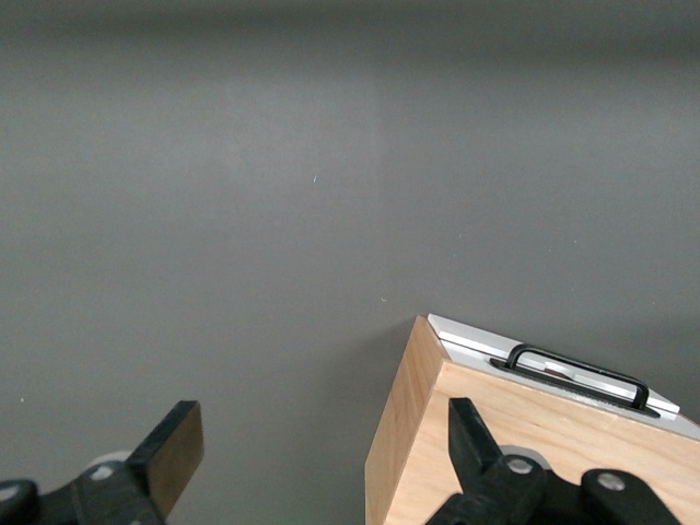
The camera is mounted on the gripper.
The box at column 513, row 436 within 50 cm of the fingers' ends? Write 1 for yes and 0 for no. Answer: 1
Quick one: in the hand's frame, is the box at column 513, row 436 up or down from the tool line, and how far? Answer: down: 13.7 cm
